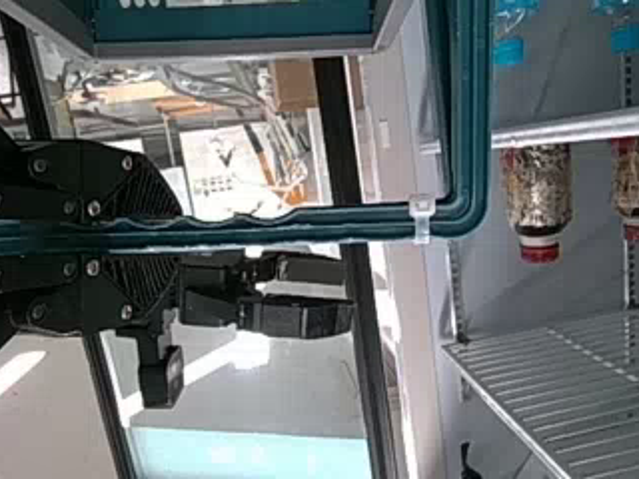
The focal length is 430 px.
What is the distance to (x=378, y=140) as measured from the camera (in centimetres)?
62.9

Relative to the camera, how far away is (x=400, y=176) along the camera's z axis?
2.091ft

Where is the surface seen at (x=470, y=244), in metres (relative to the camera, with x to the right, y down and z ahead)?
(0.217, 0.007, 0.624)

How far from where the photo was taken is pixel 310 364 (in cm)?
72.7

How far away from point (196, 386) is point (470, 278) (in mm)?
495

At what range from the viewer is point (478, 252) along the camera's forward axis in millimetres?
625

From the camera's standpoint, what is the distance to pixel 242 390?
748 mm

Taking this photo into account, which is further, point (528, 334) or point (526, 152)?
point (528, 334)

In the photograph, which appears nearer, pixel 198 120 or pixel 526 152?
pixel 526 152

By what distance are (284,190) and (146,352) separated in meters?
0.370

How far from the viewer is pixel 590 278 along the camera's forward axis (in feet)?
2.110

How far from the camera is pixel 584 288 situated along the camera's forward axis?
645 millimetres

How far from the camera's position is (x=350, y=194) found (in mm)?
624

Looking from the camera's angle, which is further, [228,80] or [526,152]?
[228,80]

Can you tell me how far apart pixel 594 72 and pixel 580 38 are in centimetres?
5.2

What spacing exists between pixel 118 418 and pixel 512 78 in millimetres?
874

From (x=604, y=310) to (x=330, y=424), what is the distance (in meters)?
0.472

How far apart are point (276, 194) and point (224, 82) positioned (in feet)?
0.635

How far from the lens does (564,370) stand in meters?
0.572

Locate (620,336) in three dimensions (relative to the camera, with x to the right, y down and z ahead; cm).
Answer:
(42.1, 13.6, 60.4)

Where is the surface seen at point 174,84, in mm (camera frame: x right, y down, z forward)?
(-232, -248, 685)
